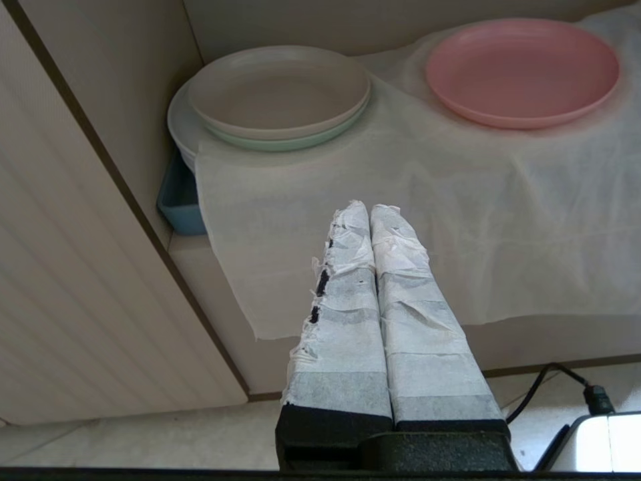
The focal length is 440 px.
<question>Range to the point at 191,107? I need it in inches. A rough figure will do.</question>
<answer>19</answer>
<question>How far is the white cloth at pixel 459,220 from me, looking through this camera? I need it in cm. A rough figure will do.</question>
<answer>44</answer>
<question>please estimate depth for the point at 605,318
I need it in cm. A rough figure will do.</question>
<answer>59</answer>
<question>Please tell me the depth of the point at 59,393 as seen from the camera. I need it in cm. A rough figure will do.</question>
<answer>67</answer>
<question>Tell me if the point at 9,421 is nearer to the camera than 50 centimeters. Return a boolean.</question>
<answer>False</answer>
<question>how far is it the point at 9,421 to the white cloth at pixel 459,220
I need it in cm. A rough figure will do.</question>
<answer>82</answer>
